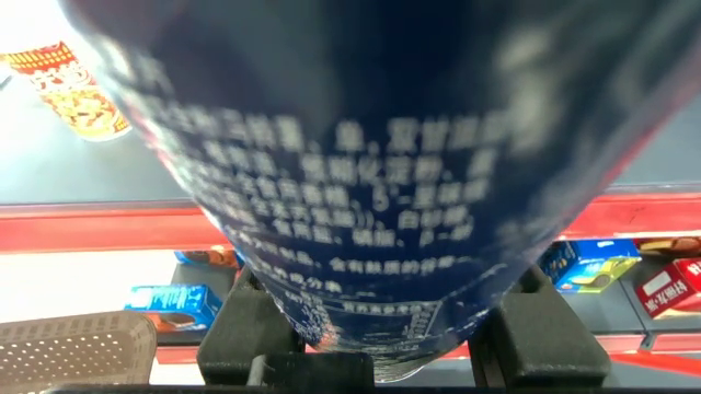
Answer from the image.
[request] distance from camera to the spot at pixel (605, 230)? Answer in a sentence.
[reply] It's 303 mm away.
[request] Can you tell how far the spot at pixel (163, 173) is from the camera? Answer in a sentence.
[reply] The spot at pixel (163, 173) sits about 321 mm away.
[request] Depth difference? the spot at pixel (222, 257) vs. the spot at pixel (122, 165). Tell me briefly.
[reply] Looks like 367 mm.
